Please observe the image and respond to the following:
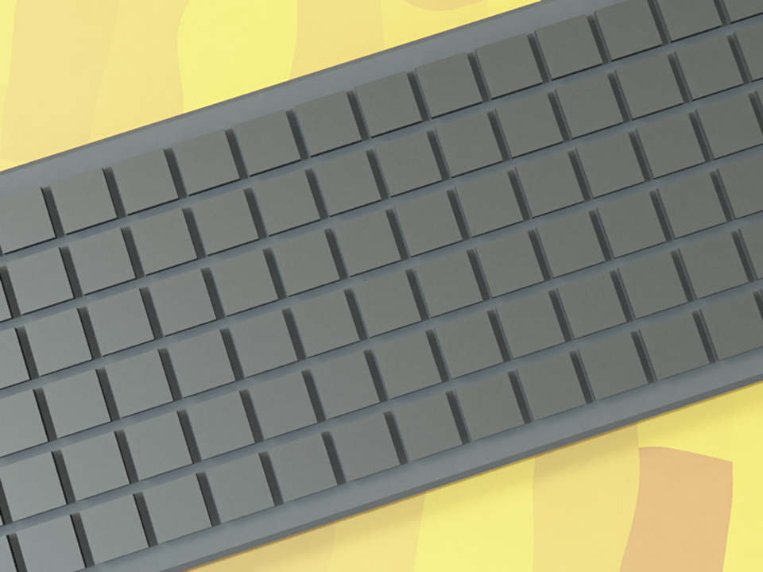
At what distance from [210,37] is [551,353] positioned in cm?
14.5

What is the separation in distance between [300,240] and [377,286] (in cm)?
2.7

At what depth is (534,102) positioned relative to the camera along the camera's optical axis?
45.3cm

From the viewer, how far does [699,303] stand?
448 mm

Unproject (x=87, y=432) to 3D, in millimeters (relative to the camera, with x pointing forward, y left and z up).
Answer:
(443, 86, -43)

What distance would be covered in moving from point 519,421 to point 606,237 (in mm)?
61

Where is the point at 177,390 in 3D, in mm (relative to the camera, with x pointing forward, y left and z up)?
(445, 60, -31)

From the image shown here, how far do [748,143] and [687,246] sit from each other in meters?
0.036

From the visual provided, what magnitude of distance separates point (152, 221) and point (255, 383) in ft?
0.186

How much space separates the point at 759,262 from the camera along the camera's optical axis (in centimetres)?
44.7

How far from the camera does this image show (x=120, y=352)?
1.464 ft

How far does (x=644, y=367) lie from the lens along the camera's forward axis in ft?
1.462

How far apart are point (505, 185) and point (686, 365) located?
0.245 feet

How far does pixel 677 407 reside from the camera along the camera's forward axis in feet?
1.463

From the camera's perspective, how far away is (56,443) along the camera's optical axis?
44.3cm

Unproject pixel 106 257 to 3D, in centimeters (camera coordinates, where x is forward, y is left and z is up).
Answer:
(44.7, 8.1, 0.8)

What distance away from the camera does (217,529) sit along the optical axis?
0.439m

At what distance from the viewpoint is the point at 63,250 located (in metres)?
0.450
